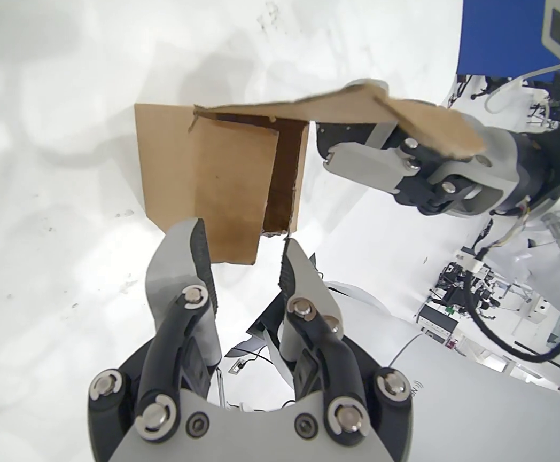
**How far does the carton located at column 228, row 172 lie from the point of view of this shot?
a) 3.7 inches
b) 5.2 inches
c) 2.5 inches
d) 1.8 inches**
b

**What's the straight distance from the carton located at column 228, row 172 over to the point at column 110, row 291?
a) 21.1 inches
b) 40.3 inches
c) 5.8 inches
d) 11.1 inches**
c

**Measure the point at column 507, row 436 to the point at column 529, row 173, straight line.
a) 12.8 inches
b) 6.0 inches**
a

**What's the camera depth reading for the point at column 507, row 436?
a) 23.9 inches
b) 11.4 inches**
b

**Give me the range from the camera to the point at column 463, row 397.
a) 21.9 inches
b) 13.3 inches**
b

**Of the point at column 529, row 173 and the point at column 161, row 363, which one is farther from the camera?
a) the point at column 529, row 173
b) the point at column 161, row 363**
a

**Can you tell how far the point at column 110, row 291 is from the camera?
a) 3.7 inches
b) 7.5 inches
c) 0.9 inches
d) 1.9 inches**
b

